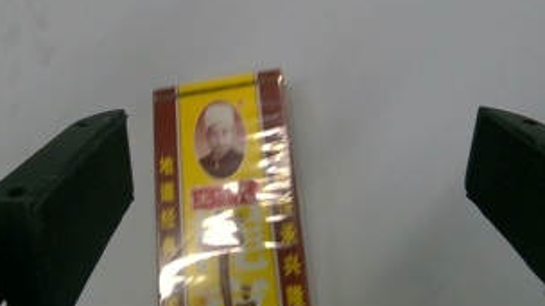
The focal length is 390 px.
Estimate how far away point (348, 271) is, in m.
0.161
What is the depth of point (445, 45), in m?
0.180
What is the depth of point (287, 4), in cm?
20.1
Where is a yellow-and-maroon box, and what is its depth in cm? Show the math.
Location: (233, 276)
Endpoints: (156, 198), (295, 193)
Apparent size = sqrt((295 - 156)^2 + (198 - 193)^2) = 139 px
Physical size: about 5.7 cm
Depth = focal length * physical size / apparent size = 390 * 5.7 / 139 = 16.0 cm
